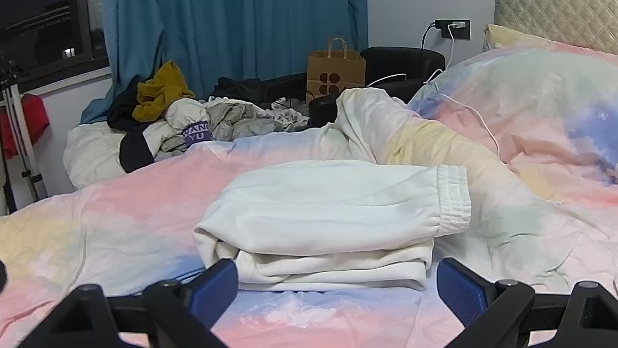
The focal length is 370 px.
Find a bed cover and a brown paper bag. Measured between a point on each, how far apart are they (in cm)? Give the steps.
Bed cover: at (572, 207), depth ≈ 44.0 cm
Brown paper bag: at (333, 71), depth ≈ 180.5 cm
Difference in the image plane ≈ 67.8 cm
Depth difference = 180.5 − 44.0 = 136.5 cm
Distance = √(difference in the image plane² + depth difference²) = √(67.8² + 136.5²) = 152.4 cm
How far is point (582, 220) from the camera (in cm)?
41.2
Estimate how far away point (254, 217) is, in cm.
42.6
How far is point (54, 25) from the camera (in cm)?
136.0
